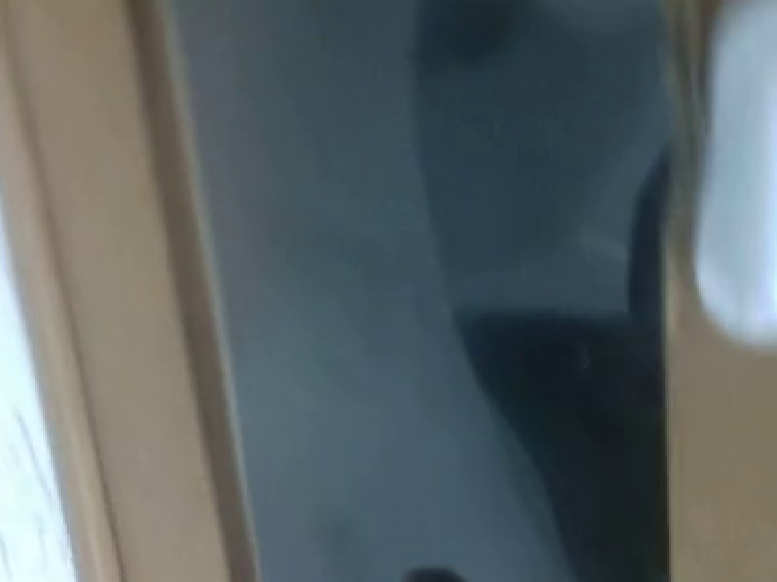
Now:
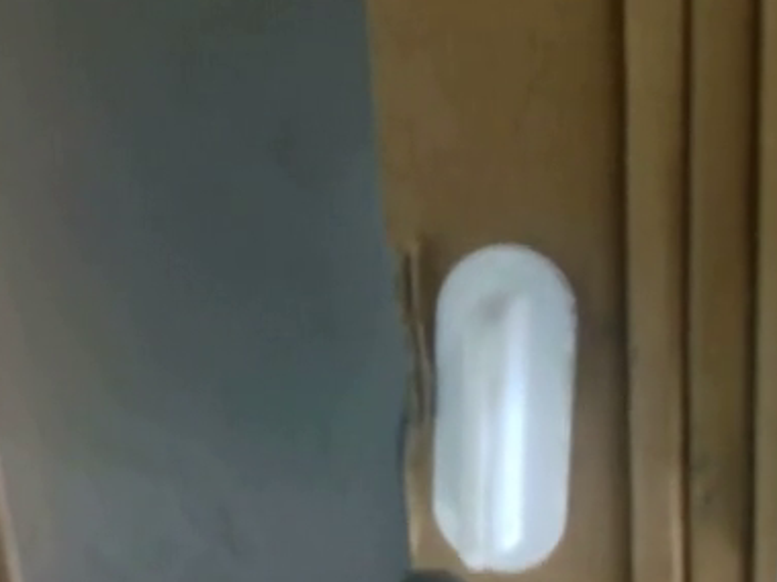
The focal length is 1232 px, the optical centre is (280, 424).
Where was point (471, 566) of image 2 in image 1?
[730, 337]
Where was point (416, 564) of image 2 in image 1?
[671, 345]
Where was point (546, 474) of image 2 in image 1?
out of view
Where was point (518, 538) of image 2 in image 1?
out of view
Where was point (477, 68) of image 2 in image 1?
out of view
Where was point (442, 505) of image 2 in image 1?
[706, 274]
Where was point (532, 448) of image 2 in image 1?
out of view
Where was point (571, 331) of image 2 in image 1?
out of view
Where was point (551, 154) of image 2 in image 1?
out of view
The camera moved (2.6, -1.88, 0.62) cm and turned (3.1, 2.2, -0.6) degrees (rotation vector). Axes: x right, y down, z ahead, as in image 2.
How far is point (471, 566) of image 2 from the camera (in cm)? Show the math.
In image 1: (730, 337)
Lens distortion: small
Without the rotation = (730, 337) rotated by (-3.1, -2.2, 0.6) degrees = (677, 409)
Disparity in x = 677 - 471 = 206 px
Pixels from centre = 677 - 280 = 397 px
Depth = (focal length * move right - pixels from centre * move ahead) / disparity = (1232 * 2.6 - 397 * 0.62) / 206 = (3203.2 - 246.14) / 206 = 2957.06 / 206 = 14.4 cm
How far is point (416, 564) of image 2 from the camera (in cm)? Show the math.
In image 1: (671, 345)
Lens distortion: small
Without the rotation = (671, 345) rotated by (-3.1, -2.2, 0.6) degrees = (619, 416)
Disparity in x = 619 - 416 = 203 px
Pixels from centre = 619 - 280 = 339 px
Depth = (focal length * move right - pixels from centre * move ahead) / disparity = (1232 * 2.6 - 339 * 0.62) / 203 = (3203.2 - 210.18) / 203 = 2993.02 / 203 = 14.7 cm
